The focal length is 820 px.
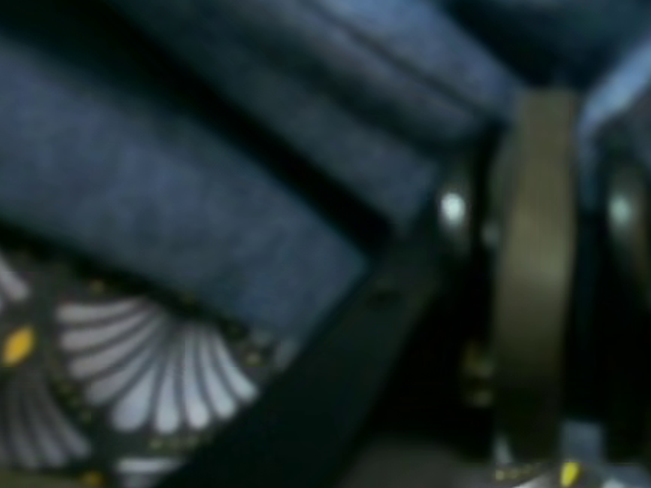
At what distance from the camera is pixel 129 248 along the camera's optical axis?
0.140 m

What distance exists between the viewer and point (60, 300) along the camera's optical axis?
5.83 inches

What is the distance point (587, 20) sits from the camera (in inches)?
4.51

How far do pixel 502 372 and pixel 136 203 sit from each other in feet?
0.223

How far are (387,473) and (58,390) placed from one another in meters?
0.088

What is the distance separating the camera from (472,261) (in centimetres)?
9.4

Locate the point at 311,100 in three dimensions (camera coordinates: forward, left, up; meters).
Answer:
(0.125, 0.001, 0.021)

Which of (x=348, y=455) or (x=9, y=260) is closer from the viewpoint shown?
(x=348, y=455)

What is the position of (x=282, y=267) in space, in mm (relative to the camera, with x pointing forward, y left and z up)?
(135, 6, -4)

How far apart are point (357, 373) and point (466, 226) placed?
0.090 ft

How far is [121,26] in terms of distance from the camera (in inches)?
5.17

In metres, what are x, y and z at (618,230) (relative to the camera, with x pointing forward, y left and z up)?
(0.088, -0.033, 0.002)

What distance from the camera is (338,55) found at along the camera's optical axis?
4.69 inches

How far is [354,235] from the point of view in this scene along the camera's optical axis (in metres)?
0.134

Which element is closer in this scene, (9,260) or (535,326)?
(535,326)

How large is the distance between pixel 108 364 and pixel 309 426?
0.086 m

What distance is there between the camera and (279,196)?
0.436 feet

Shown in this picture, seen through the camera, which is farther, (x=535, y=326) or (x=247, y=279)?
(x=247, y=279)

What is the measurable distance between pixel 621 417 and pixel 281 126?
0.220 feet

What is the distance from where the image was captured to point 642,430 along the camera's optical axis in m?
0.091

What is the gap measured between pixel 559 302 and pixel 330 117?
5.3 cm
